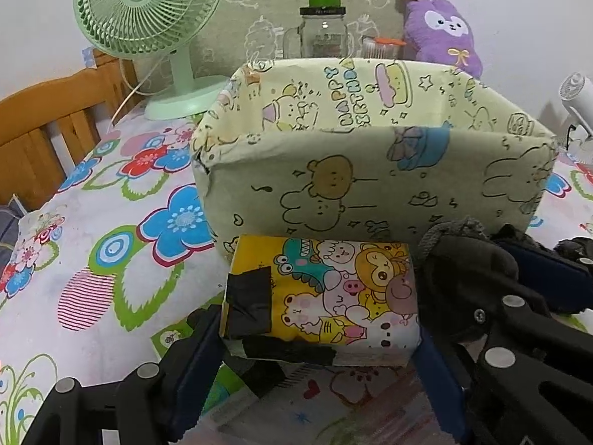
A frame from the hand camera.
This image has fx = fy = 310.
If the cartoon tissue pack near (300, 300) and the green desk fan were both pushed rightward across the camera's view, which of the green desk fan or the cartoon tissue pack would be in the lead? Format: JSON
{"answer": "the cartoon tissue pack"}
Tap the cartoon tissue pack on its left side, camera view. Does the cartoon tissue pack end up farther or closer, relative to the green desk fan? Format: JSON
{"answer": "farther"}
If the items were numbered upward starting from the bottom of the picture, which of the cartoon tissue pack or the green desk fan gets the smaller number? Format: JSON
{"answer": "the cartoon tissue pack"}
